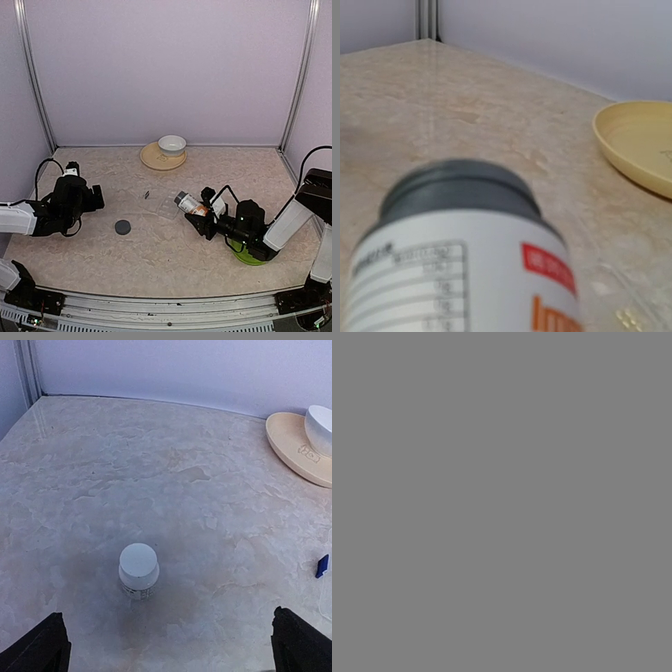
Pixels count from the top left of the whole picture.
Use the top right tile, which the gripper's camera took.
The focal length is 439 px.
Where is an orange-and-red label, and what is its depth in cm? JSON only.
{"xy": [464, 301], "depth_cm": 7.0}
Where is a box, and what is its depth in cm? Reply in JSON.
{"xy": [619, 331], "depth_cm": 23.3}
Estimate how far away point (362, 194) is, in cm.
34.4
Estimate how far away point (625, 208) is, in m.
0.34
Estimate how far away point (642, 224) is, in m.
0.32
